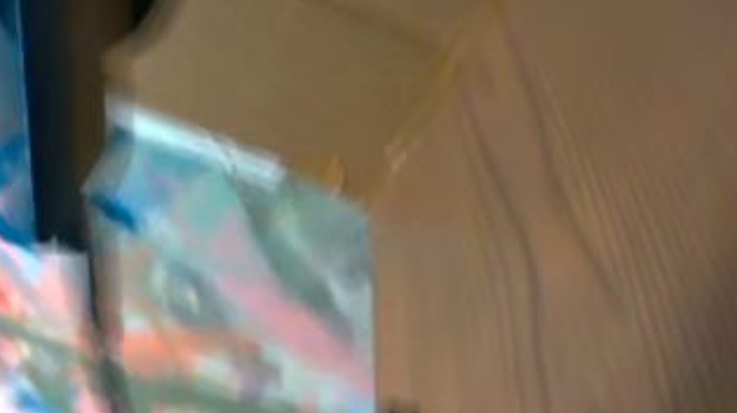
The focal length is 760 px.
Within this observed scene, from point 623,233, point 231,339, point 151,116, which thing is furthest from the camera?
point 231,339

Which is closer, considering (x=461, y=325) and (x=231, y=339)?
(x=461, y=325)

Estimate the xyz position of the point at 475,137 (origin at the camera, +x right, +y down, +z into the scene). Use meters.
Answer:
(0.089, -0.059, 0.697)

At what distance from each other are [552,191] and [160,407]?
83.1 cm

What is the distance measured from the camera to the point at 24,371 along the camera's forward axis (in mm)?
1111

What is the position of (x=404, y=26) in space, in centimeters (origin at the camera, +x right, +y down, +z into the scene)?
(3.2, -17.9, 79.7)

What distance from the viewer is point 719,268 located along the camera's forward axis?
37.2cm

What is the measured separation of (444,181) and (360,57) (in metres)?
0.18

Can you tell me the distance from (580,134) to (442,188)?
20.4 centimetres

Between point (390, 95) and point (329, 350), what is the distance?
0.40 m

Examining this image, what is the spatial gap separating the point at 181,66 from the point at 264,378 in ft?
1.65

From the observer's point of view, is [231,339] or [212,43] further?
[231,339]

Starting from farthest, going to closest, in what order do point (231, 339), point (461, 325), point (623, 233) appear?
point (231, 339) → point (461, 325) → point (623, 233)

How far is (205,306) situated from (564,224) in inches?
25.09

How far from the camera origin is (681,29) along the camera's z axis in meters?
0.47

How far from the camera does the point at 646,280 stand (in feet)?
1.35

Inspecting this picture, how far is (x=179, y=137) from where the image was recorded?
2.871 ft

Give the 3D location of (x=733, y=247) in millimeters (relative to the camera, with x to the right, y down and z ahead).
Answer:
(158, 19, 369)

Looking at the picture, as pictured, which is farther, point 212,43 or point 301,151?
point 301,151

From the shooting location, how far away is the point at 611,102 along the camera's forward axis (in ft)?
1.69

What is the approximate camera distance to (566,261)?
0.49 meters

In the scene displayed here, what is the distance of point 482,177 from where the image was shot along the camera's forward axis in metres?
0.65

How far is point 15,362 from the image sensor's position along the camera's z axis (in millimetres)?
1100
